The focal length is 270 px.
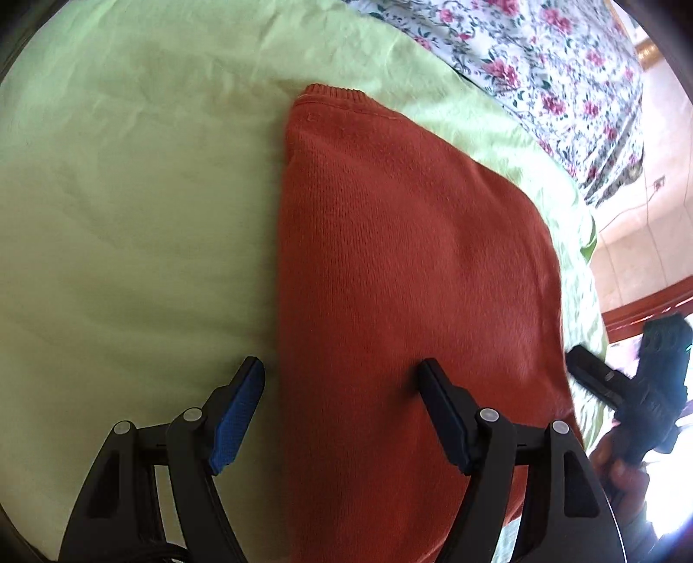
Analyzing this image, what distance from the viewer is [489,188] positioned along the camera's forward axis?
0.168m

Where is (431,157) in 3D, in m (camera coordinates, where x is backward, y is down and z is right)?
(-0.152, -0.086, 0.058)

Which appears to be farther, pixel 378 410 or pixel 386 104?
pixel 386 104

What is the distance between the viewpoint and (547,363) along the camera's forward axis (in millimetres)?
149

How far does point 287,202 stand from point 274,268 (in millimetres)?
31

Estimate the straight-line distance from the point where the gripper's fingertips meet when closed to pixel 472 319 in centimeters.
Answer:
7.4

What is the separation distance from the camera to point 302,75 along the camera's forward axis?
0.481 feet

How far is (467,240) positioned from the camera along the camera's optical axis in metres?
0.145

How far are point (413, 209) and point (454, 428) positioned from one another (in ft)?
0.352

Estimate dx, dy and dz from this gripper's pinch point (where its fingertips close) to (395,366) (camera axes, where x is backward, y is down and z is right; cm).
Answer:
(2.6, -0.4, 2.2)

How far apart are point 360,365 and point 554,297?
17.5 cm

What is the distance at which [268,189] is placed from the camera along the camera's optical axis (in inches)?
4.99

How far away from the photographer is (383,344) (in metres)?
0.105

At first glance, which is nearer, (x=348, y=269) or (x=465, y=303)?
(x=348, y=269)

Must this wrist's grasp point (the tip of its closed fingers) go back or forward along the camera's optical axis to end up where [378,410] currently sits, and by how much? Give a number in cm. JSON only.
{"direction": "back", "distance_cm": 3.4}

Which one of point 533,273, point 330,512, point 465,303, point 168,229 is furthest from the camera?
point 533,273

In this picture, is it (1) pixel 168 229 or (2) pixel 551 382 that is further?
(2) pixel 551 382

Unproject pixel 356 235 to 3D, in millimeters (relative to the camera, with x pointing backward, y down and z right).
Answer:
(-113, -24, 7)

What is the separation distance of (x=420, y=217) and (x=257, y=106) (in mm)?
127

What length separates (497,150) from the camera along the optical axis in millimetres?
249

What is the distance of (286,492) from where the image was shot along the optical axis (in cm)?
8.6

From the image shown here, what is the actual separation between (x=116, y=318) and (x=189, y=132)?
114mm

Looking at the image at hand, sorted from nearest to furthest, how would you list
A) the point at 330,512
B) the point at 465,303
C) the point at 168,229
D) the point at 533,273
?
the point at 330,512
the point at 168,229
the point at 465,303
the point at 533,273

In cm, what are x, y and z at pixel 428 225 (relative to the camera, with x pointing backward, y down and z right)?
(-13.5, -3.4, 4.6)

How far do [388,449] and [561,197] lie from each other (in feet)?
1.644

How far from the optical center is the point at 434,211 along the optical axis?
0.141 metres

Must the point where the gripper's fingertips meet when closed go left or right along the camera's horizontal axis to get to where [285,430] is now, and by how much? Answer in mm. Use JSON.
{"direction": "left", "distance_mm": 22}
